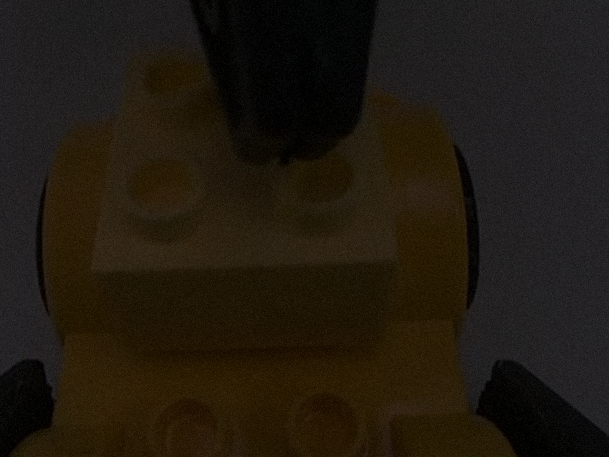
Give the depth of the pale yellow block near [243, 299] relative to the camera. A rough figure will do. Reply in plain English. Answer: 8 centimetres, roughly.
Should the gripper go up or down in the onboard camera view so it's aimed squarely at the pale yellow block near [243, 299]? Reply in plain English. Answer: Up from the camera's view.
